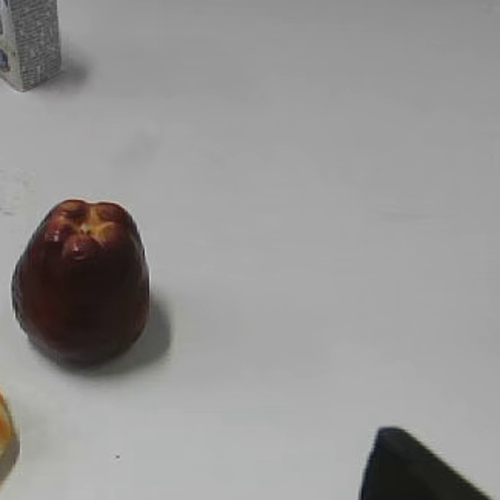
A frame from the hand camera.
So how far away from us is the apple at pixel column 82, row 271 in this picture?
~345 mm

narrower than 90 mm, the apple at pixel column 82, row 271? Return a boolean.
true

